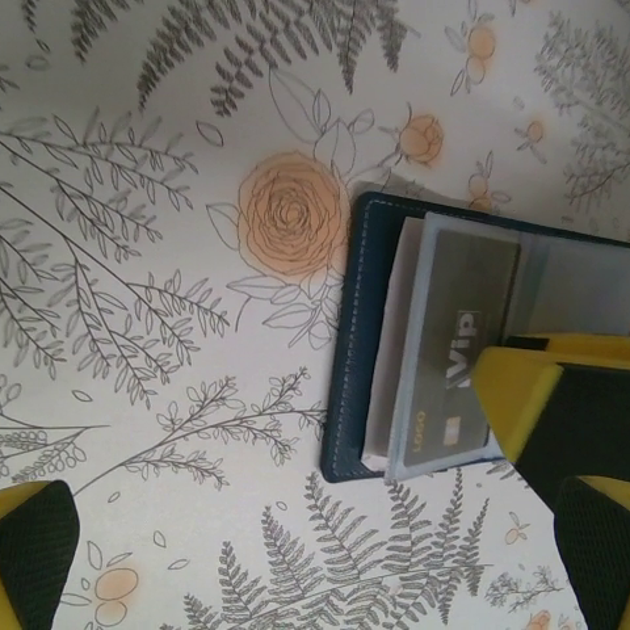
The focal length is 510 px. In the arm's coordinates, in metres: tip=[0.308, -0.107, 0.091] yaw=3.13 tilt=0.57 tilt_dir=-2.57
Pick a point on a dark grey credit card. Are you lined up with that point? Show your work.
Dark grey credit card: pixel (474, 268)
Spot straight below the gripper: (198, 393)
Error right in the picture ≈ 0.100 m
Error up in the picture ≈ 0.036 m
Picture right, in the arm's axes = (cos(yaw), sin(yaw)) = (cos(3.13), sin(3.13)) = (-1.000, 0.012)
Picture up, in the arm's axes = (-sin(yaw), cos(yaw)) = (-0.012, -1.000)
Move = error right × picture right + error up × picture up = 0.100 × (-1.000, 0.012) + 0.036 × (-0.012, -1.000) = (-0.100, -0.035) m
Goal = tip + move = (0.308, -0.107) + (-0.100, -0.035) = (0.208, -0.142) m
Length of the move = √((-0.100)² + (-0.035)²) = 0.106 m
Lined up (within 0.02 m)? 0.106 ≥ 0.02, so no
